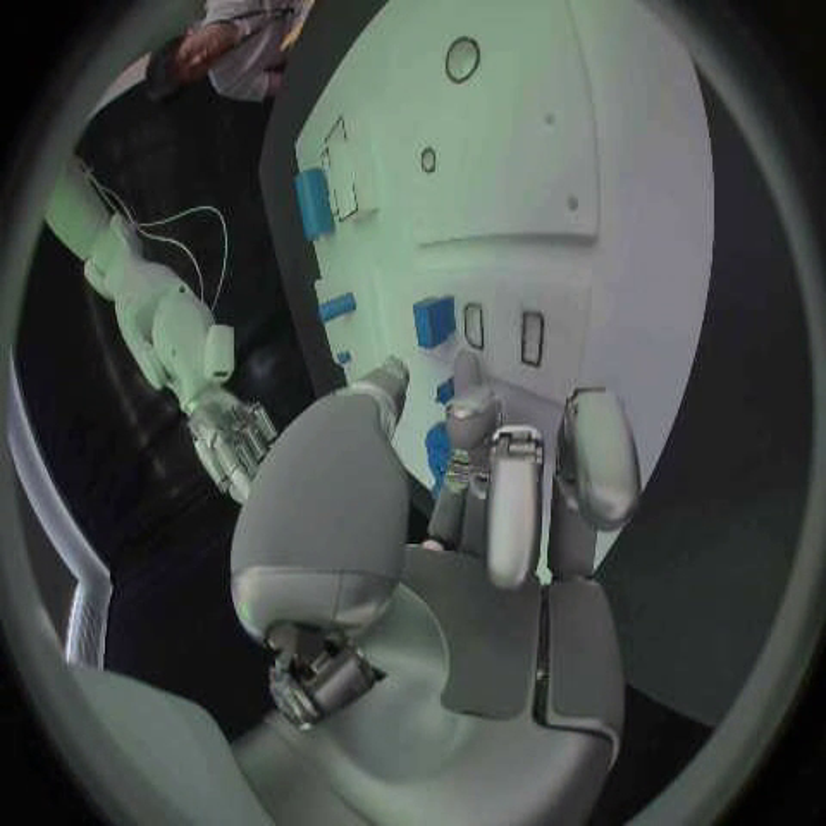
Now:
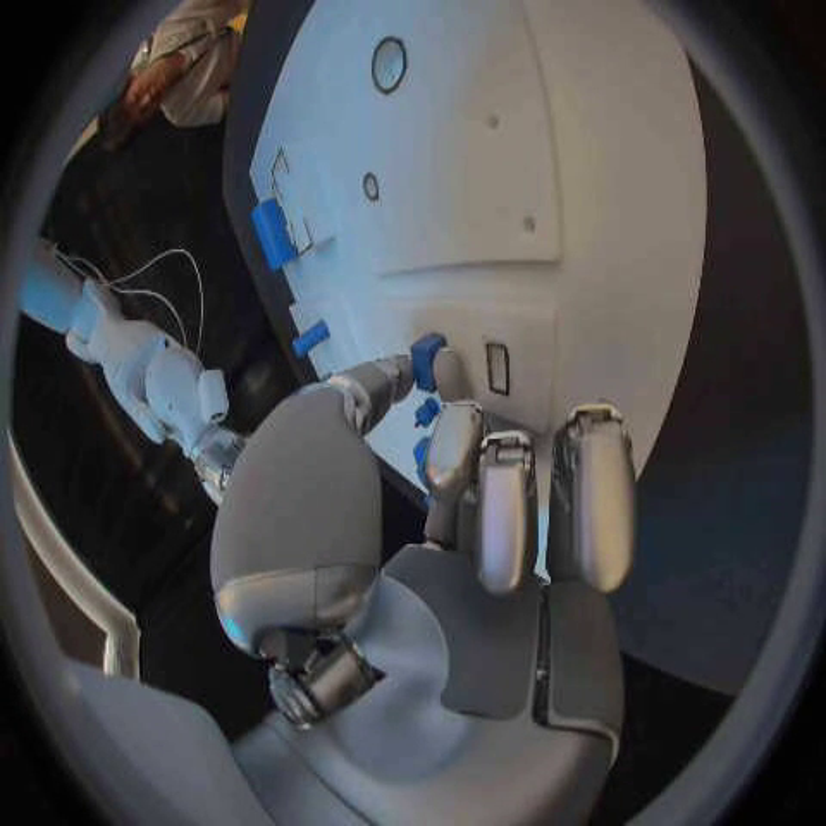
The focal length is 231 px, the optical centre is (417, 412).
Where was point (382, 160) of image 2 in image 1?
[444, 138]
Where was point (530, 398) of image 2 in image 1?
[558, 372]
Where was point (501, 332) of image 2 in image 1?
[537, 303]
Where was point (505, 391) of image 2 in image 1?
[535, 362]
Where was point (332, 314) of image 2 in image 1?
[362, 286]
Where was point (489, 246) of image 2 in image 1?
[535, 221]
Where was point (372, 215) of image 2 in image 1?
[425, 187]
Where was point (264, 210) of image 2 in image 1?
[306, 178]
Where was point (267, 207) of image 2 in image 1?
[310, 175]
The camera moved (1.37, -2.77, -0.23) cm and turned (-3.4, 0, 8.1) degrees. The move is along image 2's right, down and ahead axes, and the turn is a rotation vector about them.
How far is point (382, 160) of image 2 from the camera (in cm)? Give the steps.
Same point in image 1: (444, 138)
Lens distortion: too large to triangulate
Depth by eye ≈ 8.7 cm
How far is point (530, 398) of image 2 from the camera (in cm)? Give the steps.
Same point in image 1: (558, 372)
Lens distortion: too large to triangulate
Depth by eye ≈ 10.5 cm
